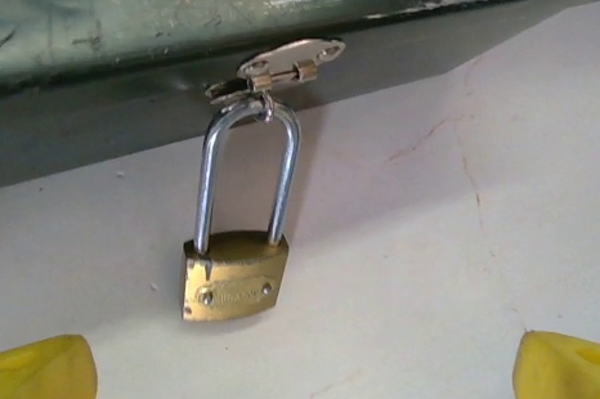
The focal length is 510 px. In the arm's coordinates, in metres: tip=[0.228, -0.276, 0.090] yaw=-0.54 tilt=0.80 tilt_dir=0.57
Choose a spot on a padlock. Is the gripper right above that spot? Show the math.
Padlock: at (233, 274)
Where the gripper would land: (208, 329)
Offset right in the picture ≈ 0.001 m
Offset up in the picture ≈ 0.016 m
Picture right, in the arm's axes = (cos(yaw), sin(yaw)) = (cos(-0.54), sin(-0.54)) = (0.858, -0.514)
Picture up, in the arm's axes = (-sin(yaw), cos(yaw)) = (0.514, 0.858)
Move = offset right × picture right + offset up × picture up = 0.001 × (0.858, -0.514) + 0.016 × (0.514, 0.858) = (0.009, 0.013) m
New position = tip + move = (0.228, -0.276) + (0.009, 0.013) = (0.237, -0.263) m
Distance to move = √(0.009² + 0.013²) = 0.016 m
Lined up (within 0.02 m)? 0.016 < 0.02, so yes
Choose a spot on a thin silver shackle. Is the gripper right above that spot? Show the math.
Thin silver shackle: at (264, 108)
Where the gripper would land: (208, 329)
Offset right in the picture ≈ -0.003 m
Offset up in the picture ≈ 0.052 m
Picture right, in the arm's axes = (cos(yaw), sin(yaw)) = (cos(-0.54), sin(-0.54)) = (0.858, -0.514)
Picture up, in the arm's axes = (-sin(yaw), cos(yaw)) = (0.514, 0.858)
Move = offset right × picture right + offset up × picture up = -0.003 × (0.858, -0.514) + 0.052 × (0.514, 0.858) = (0.024, 0.046) m
New position = tip + move = (0.228, -0.276) + (0.024, 0.046) = (0.252, -0.230) m
Distance to move = √(0.024² + 0.046²) = 0.052 m
Lined up (within 0.02 m)? 0.052 ≥ 0.02, so no
